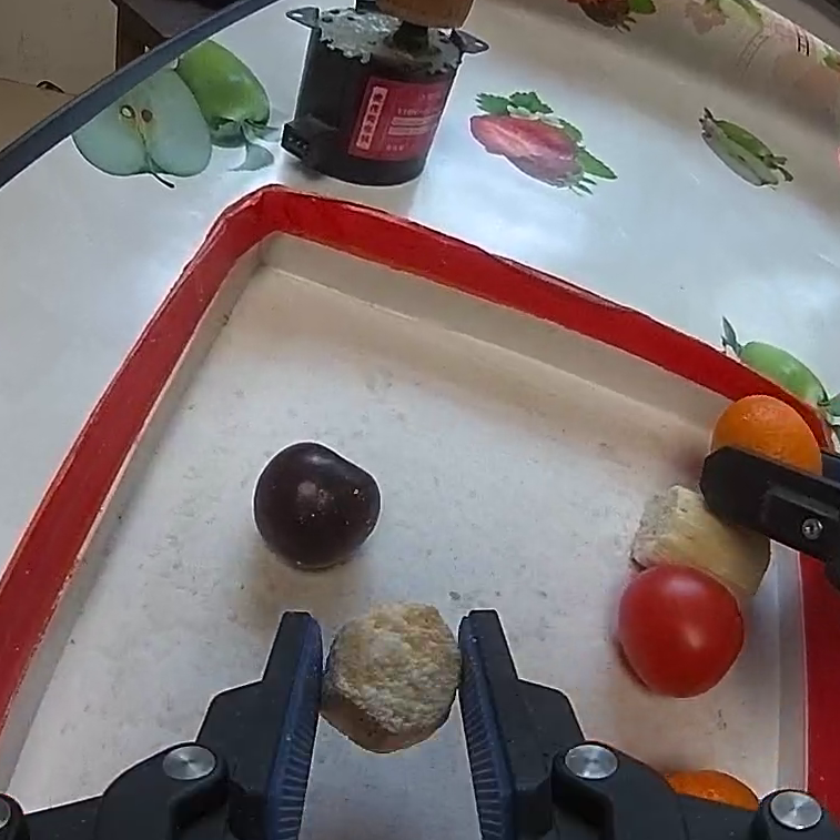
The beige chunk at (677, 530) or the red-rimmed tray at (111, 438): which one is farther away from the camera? The beige chunk, I'd say.
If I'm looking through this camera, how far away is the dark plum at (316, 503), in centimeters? About 15cm.
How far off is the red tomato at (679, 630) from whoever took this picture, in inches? The depth is 6in.
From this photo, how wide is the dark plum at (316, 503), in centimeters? 3cm or so.
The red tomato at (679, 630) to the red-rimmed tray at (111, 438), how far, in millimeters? approx 137mm
